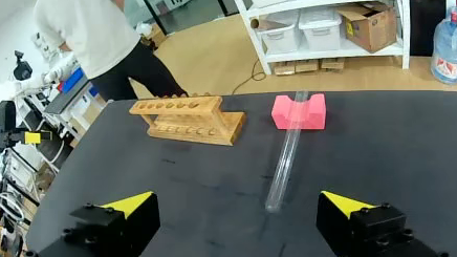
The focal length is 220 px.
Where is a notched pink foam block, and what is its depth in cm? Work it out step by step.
Position in the image: (313, 114)
Opposite edges: (271, 111), (325, 111)
Apparent size = 325 - 271 = 54 px
Real size ≈ 8.4 cm
Depth = focal length * real size / apparent size = 220 * 8.4 / 54 = 34.2 cm
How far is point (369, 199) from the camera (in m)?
0.231
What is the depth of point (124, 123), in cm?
60.1
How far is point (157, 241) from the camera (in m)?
0.294
